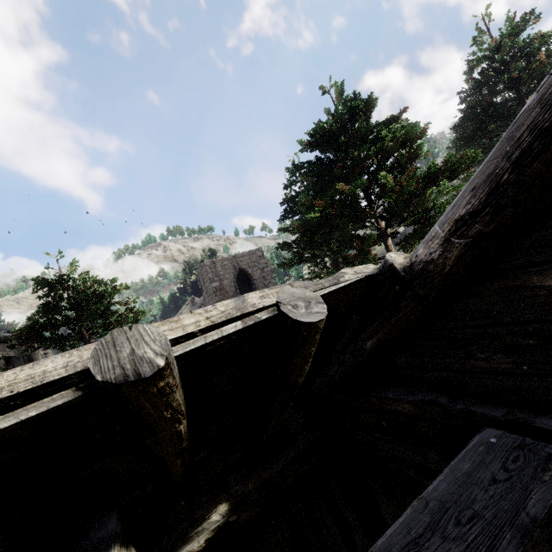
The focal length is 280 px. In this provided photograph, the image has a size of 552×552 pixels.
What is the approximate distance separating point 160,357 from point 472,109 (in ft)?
55.6

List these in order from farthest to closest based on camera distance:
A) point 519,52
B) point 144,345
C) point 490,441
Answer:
point 519,52 → point 490,441 → point 144,345

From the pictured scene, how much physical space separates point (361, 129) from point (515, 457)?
7.52 m

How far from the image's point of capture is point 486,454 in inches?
53.9

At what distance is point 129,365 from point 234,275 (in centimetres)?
2466

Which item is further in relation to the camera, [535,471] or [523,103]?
[523,103]

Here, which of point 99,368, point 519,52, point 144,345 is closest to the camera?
point 99,368

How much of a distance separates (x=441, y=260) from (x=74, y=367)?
1955 millimetres

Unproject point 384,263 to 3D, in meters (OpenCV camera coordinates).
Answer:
(0.76, -0.09, 1.94)

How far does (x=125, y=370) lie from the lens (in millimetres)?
972

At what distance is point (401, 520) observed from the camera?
118 cm

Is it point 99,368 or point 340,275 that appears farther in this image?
point 340,275

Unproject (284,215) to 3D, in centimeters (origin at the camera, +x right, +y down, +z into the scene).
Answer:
(53, -392, 1781)

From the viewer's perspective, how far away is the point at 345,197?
23.5 ft

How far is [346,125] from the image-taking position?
8.02m

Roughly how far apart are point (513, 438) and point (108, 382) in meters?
1.90

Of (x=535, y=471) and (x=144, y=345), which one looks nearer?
(x=144, y=345)

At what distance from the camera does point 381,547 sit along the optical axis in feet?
3.59

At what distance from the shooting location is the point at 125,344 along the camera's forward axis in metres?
1.07

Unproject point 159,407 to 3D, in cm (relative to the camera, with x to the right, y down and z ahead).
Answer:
(-50, 57, 120)

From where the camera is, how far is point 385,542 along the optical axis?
1.11m

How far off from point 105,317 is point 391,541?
13.1 m

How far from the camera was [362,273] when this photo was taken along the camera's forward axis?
194cm
